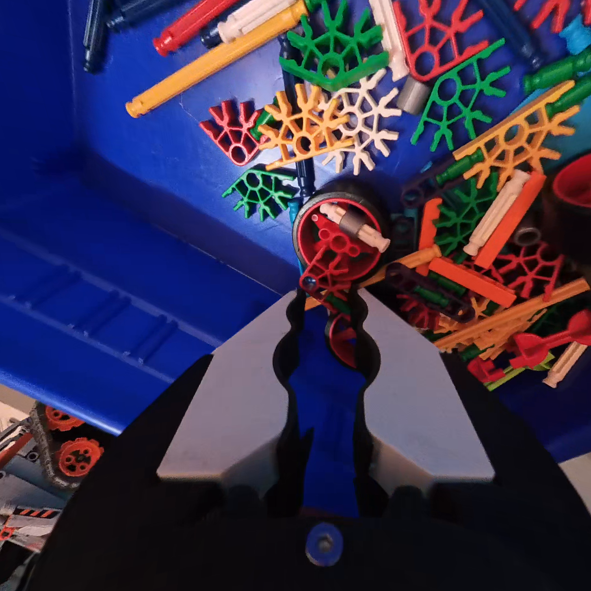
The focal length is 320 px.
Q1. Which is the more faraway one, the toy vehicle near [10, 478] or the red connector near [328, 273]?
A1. It's the toy vehicle.

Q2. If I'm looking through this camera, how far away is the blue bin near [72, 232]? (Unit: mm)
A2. Looks like 168 mm.

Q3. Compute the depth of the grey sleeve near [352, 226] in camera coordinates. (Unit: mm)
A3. Around 131 mm.

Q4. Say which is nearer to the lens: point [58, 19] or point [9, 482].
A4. That's point [58, 19].

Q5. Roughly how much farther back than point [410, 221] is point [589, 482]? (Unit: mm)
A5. That's about 65 mm.

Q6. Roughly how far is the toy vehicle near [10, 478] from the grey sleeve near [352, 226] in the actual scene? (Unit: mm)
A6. About 358 mm, straight-line.

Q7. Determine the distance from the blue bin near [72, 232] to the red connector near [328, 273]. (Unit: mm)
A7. Best guess: 125 mm.

